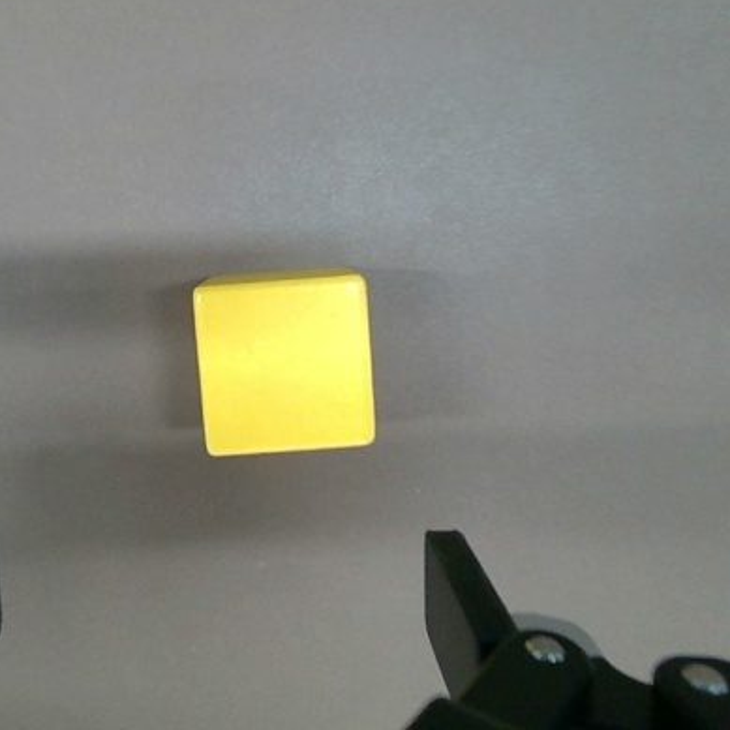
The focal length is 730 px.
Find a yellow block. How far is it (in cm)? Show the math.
Location: (282, 336)
Edges: (278, 274), (290, 448)
Size in pixels = √((290 − 278)² + (448 − 274)²) = 174 px
Real size ≈ 4.9 cm
Distance from the camera = focal length × real size / size in pixels = 730 × 4.9 / 174 = 20.6 cm
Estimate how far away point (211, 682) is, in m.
0.258
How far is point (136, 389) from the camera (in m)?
0.253
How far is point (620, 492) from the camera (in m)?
0.249
